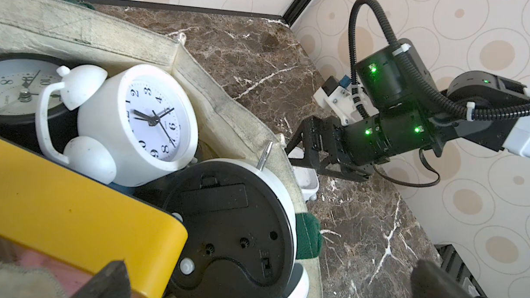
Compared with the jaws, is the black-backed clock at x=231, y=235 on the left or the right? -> Left, as far as I can tell.
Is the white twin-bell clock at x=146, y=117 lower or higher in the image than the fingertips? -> In the image, the white twin-bell clock at x=146, y=117 appears higher than the fingertips.
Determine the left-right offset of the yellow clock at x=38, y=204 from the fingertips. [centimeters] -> 11.9 centimeters to the left.
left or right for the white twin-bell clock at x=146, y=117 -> Pretty sure it's left.
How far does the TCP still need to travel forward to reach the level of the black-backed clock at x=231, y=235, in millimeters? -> Around 97 millimeters forward.
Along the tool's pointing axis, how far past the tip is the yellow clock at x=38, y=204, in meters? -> Approx. 0.051 meters.
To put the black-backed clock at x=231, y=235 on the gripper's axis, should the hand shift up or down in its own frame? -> The gripper should go down.
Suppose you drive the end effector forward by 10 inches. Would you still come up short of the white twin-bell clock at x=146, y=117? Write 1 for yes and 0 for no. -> 0
